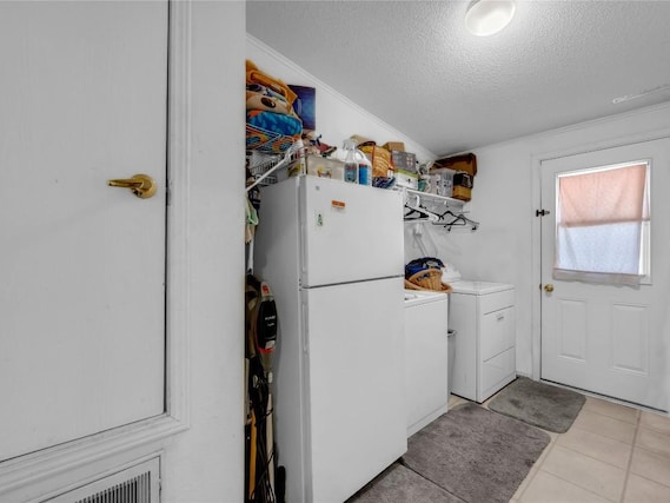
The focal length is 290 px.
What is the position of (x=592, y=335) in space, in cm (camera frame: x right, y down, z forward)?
(227, 74, 272)

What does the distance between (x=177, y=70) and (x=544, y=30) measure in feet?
6.19

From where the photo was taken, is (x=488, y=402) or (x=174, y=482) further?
(x=488, y=402)

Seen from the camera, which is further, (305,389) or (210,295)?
(305,389)

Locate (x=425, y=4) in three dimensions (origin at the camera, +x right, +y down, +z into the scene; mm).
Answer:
(435, -1205, 1452)

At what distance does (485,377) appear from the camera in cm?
256

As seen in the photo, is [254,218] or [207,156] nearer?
[207,156]

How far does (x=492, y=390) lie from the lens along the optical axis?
8.75 ft

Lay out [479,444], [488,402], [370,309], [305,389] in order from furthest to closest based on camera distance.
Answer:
[488,402]
[479,444]
[370,309]
[305,389]

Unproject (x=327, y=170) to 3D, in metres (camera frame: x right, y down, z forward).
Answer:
(-0.04, -0.41, 1.48)

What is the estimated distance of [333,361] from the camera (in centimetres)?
138

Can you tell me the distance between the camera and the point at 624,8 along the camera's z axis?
1512 mm

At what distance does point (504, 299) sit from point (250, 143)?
2.67m

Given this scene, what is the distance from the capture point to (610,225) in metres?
2.63

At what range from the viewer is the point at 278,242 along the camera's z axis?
141cm

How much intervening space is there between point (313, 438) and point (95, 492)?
83cm

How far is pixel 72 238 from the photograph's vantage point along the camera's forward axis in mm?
656

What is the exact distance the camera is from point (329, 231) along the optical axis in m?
1.38

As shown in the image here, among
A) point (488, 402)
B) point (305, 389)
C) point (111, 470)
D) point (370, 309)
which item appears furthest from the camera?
point (488, 402)

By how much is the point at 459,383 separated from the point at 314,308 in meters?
1.97

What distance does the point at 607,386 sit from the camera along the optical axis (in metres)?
2.64

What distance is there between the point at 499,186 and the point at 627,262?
1.21 m

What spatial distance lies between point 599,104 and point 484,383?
95.8 inches
